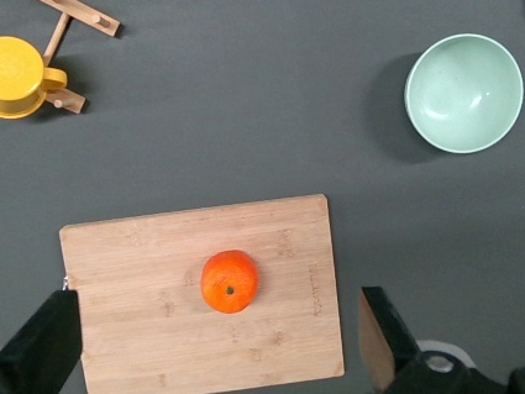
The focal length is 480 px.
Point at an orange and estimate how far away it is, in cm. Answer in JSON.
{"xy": [230, 276], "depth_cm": 53.6}
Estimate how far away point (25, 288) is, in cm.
60.0
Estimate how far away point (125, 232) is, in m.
0.585
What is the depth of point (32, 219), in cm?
59.1
